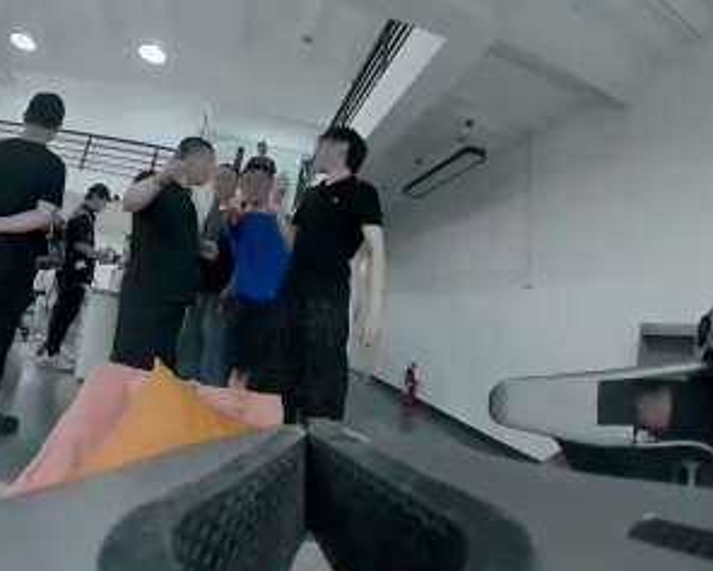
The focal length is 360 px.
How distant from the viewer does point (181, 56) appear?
5217 mm

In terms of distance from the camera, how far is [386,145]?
2.972 metres

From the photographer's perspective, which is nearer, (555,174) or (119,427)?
(119,427)

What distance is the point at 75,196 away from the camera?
5207 millimetres

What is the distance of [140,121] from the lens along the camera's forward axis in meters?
5.603

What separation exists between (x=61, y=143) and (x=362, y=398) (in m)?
6.756

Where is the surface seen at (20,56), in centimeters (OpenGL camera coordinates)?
(-629.0, 429.3, -431.7)

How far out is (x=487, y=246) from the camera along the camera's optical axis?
323.2cm

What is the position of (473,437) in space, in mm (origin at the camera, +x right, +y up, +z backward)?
(1014, -1304, -3028)

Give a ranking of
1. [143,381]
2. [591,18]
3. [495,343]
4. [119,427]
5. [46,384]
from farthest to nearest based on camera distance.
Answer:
[495,343] → [46,384] → [591,18] → [143,381] → [119,427]

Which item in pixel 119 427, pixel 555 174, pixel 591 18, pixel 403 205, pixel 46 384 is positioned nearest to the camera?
pixel 119 427

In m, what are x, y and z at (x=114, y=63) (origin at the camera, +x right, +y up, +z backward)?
(-4.465, 4.145, -5.127)

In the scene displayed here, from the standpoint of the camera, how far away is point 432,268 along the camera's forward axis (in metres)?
4.083

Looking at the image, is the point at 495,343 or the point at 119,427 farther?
the point at 495,343

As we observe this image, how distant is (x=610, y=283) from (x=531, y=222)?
871 mm

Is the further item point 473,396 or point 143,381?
point 473,396

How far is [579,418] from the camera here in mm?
138

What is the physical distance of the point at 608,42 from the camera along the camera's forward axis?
1.625 m

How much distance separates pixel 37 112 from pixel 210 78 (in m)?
5.729

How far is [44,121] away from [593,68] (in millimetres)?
2911

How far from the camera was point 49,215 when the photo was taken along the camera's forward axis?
1275 mm

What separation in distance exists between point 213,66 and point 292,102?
1707mm

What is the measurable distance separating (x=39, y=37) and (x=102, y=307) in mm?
6171
